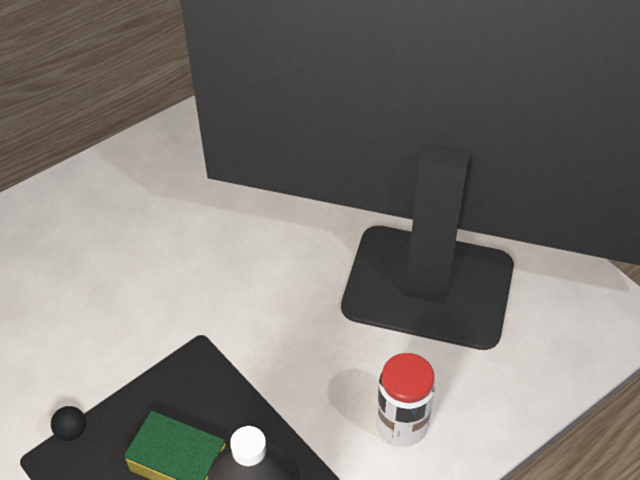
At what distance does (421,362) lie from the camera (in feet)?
3.574

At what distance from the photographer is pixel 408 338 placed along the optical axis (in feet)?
4.122

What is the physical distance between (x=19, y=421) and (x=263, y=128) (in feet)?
1.580

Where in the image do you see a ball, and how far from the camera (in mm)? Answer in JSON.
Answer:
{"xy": [68, 423], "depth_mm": 1137}

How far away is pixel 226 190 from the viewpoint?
56.07 inches

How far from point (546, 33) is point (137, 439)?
2.151 feet

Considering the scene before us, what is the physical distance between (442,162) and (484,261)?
291 millimetres

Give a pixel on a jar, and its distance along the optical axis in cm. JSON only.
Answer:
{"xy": [405, 399], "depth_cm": 106.5}

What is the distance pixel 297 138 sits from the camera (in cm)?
114.2

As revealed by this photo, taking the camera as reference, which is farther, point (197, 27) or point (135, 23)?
point (135, 23)

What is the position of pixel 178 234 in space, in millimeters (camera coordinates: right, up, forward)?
(-207, 8, 1372)

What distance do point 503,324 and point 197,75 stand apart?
1.724ft

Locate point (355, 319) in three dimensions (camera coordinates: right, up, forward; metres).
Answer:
(0.048, -0.107, 1.266)

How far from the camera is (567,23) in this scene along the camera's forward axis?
0.913 metres

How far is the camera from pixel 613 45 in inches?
36.14

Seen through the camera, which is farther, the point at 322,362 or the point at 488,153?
the point at 322,362

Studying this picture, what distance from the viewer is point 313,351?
124.5cm

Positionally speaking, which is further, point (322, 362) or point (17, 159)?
point (17, 159)

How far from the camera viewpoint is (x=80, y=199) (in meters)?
1.416
